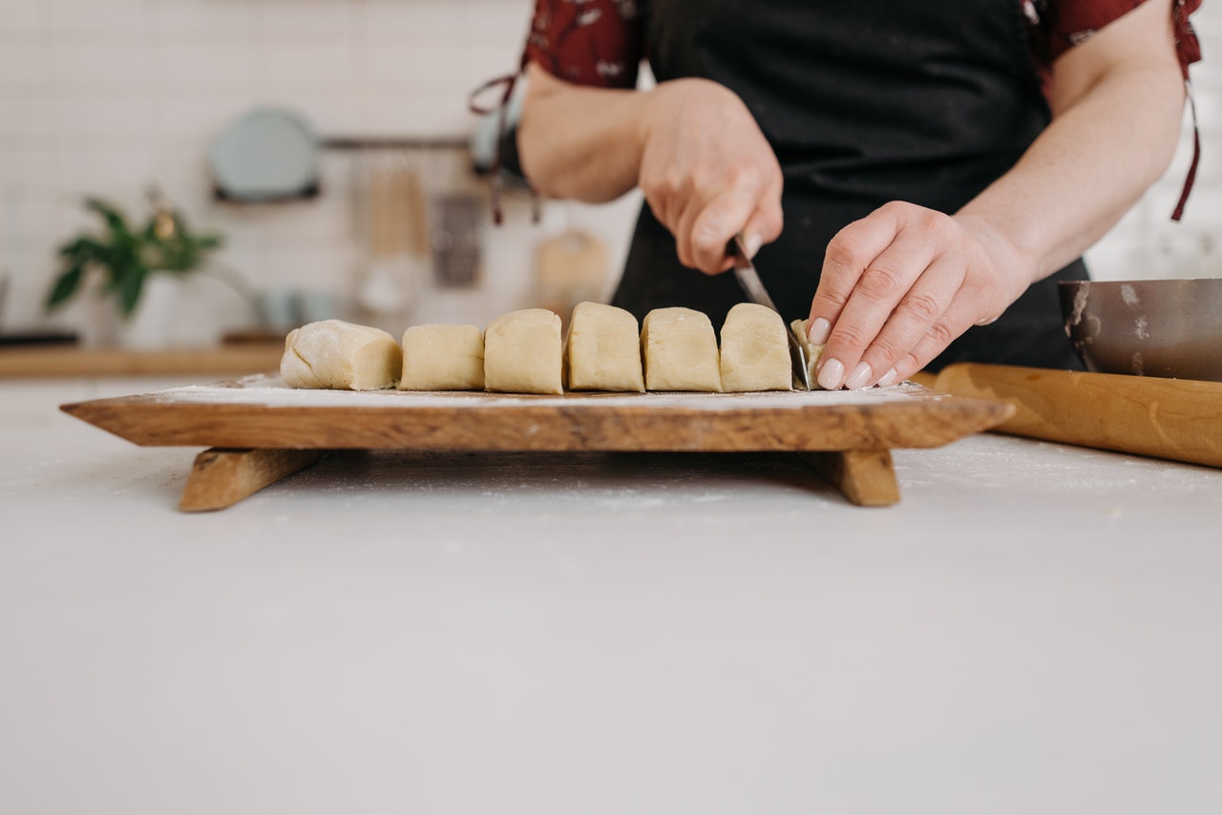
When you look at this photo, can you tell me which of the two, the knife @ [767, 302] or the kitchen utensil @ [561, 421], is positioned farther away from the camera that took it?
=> knife
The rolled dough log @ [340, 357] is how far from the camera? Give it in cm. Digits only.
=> 64.7
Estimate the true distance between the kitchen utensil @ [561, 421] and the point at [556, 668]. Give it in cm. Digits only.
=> 15.9
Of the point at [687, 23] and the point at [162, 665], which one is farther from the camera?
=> point at [687, 23]
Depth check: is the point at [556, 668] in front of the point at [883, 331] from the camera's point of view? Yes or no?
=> Yes.
